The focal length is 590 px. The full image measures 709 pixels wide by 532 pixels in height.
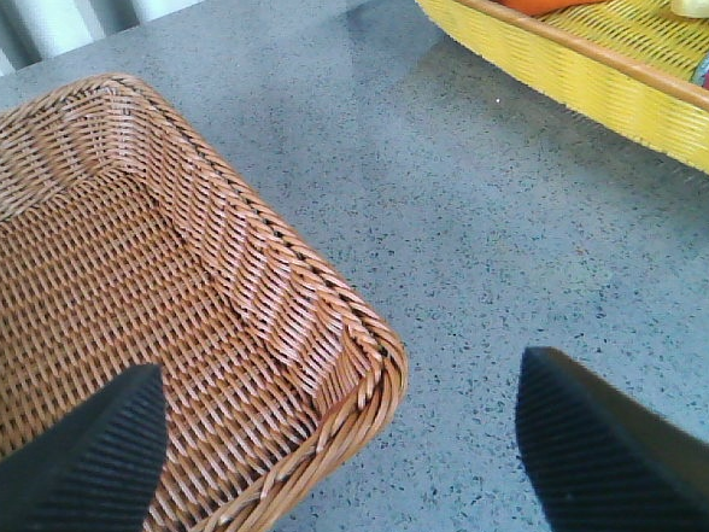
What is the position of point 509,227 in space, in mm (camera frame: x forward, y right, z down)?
(367, 96, -24)

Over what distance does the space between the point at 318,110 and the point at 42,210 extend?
216 millimetres

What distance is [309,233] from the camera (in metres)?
0.39

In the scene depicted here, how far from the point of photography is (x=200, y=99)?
506 millimetres

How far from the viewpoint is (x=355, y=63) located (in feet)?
1.70

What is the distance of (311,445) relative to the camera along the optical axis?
8.77 inches

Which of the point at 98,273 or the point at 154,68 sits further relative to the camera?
the point at 154,68

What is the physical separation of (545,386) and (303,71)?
1.542 feet

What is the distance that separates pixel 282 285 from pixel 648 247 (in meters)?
0.21

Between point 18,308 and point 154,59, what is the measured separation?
0.989 ft

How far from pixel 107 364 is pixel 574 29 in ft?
1.42

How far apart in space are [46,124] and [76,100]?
0.03 m

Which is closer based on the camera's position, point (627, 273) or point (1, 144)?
point (627, 273)

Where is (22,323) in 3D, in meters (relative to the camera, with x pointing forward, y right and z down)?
(0.345, -0.191, 0.033)

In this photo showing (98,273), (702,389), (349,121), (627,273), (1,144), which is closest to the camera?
(702,389)

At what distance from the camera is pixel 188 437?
28.6 centimetres

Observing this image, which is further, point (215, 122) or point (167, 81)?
point (167, 81)

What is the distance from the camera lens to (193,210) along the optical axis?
1.185ft

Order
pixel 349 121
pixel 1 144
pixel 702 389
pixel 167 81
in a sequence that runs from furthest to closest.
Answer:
pixel 167 81 → pixel 349 121 → pixel 1 144 → pixel 702 389

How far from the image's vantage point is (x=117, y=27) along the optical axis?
0.61 meters

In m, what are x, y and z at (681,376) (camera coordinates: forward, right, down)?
(0.291, 0.158, 0.054)

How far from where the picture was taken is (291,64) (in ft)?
1.74

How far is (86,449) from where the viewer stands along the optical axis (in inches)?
3.06
